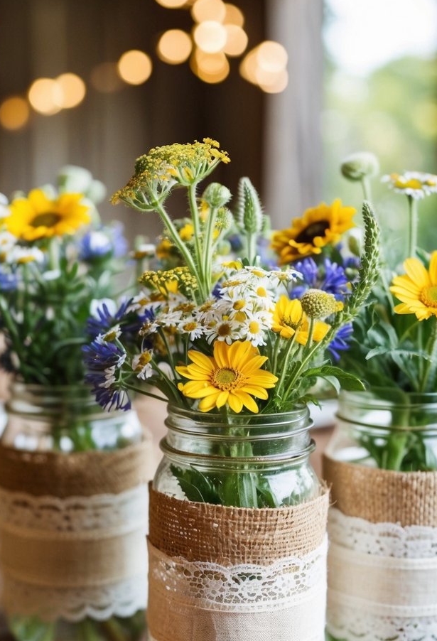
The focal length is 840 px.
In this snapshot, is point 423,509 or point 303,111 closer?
point 423,509

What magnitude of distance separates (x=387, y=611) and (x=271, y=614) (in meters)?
0.12

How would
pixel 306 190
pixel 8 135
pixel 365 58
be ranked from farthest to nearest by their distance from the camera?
1. pixel 365 58
2. pixel 8 135
3. pixel 306 190

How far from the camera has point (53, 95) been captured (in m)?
3.88

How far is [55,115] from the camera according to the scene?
3.88 metres

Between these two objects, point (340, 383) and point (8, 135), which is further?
point (8, 135)

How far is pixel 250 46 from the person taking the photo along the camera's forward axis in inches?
122

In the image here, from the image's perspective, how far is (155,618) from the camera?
0.59 meters

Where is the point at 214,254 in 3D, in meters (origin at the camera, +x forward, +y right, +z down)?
(0.66, 0.00, -0.05)

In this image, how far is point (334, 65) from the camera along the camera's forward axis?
5.81m

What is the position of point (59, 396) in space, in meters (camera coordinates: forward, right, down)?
(0.71, -0.13, 0.06)

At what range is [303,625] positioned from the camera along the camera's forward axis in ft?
1.85

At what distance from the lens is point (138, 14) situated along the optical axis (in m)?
3.85

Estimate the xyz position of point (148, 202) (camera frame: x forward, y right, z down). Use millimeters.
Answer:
(535, -44, -74)

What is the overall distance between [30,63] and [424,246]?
3459 mm

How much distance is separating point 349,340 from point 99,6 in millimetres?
3635

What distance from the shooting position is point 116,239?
797 millimetres

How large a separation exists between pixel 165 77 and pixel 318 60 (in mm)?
1187

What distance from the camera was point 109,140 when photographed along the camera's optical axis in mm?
3902

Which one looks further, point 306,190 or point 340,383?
point 306,190

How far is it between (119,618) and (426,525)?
0.28 metres

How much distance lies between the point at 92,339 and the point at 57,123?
3395mm

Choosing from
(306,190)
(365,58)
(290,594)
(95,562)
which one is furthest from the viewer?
(365,58)
